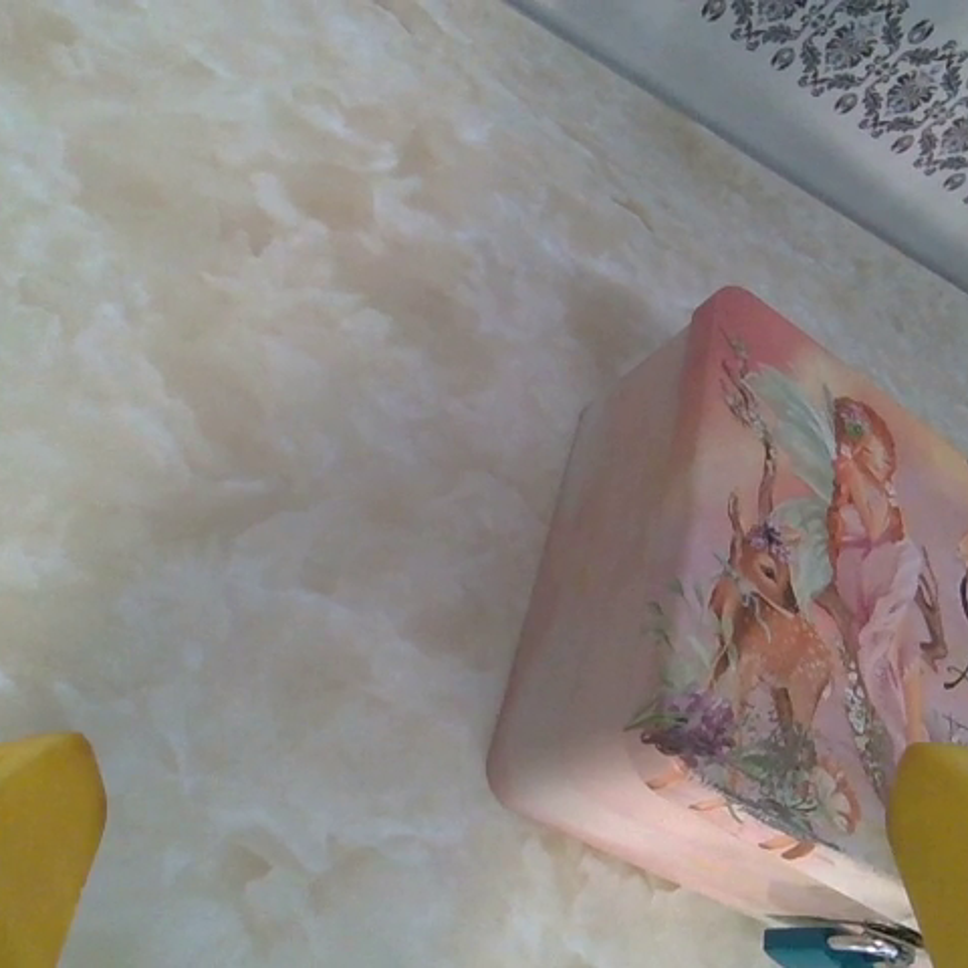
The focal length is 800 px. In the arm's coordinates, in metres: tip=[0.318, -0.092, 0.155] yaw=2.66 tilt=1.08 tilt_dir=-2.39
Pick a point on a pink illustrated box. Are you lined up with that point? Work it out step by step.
Pink illustrated box: pixel (787, 593)
Spot straight below the gripper: (196, 864)
Error right in the picture ≈ 0.129 m
Error up in the picture ≈ 0.071 m
Picture right, in the arm's axes = (cos(yaw), sin(yaw)) = (cos(2.66), sin(2.66)) = (-0.886, 0.463)
Picture up, in the arm's axes = (-sin(yaw), cos(yaw)) = (-0.463, -0.886)
Move = error right * picture right + error up * picture up = 0.129 * (-0.886, 0.463) + 0.071 * (-0.463, -0.886) = (-0.147, -0.003) m
Goal = tip + move = (0.318, -0.092) + (-0.147, -0.003) = (0.171, -0.095) m
Length of the move = sqrt((-0.147)^2 + (-0.003)^2) = 0.147 m
Lined up (within 0.02 m)? 0.147 >= 0.02, so no
